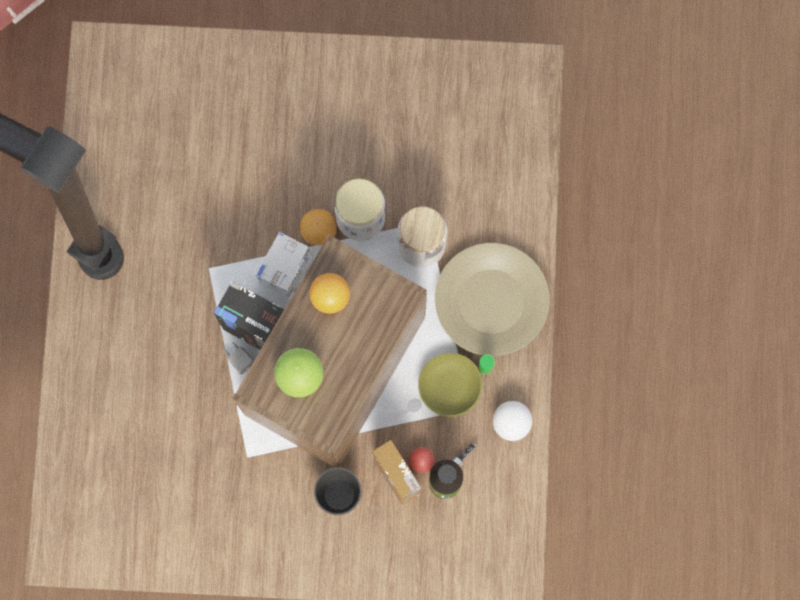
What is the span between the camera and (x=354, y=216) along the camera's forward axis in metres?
3.184

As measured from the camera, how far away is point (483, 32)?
4.164 meters

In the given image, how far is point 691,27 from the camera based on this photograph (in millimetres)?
4165

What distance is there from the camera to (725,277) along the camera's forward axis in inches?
160.03

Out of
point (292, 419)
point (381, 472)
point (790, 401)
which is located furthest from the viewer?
point (790, 401)

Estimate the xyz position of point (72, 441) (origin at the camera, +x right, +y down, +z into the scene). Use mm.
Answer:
(-563, 243, 3244)

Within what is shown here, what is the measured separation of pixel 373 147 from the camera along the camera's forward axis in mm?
3337

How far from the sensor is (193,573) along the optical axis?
126.14 inches

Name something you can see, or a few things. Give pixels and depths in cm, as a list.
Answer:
- cylinder (486, 364): 320.5 cm
- plate (492, 299): 328.4 cm

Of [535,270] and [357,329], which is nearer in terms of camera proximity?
[357,329]

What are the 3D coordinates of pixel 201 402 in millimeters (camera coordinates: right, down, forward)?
(-343, 177, 3256)

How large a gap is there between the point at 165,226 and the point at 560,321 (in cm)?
107.0

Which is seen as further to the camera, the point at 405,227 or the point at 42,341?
the point at 42,341

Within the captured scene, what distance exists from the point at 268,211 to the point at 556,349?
953mm

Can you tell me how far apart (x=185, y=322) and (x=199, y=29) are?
53.2 cm

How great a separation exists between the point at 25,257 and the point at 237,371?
3.271 feet

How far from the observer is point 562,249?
4076 millimetres

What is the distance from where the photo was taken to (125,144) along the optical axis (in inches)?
131.42
